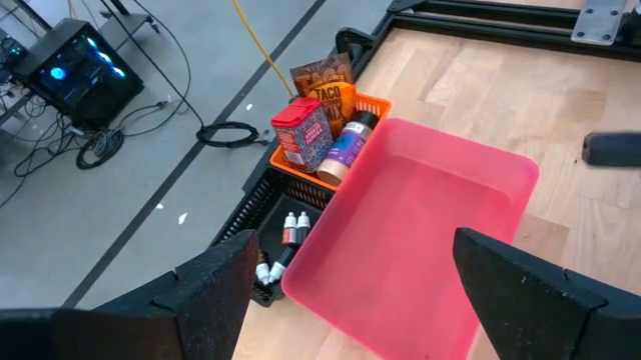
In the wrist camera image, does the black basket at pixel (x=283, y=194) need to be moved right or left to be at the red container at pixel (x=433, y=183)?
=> Right.
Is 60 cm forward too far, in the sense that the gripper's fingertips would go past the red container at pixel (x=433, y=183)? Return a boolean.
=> True
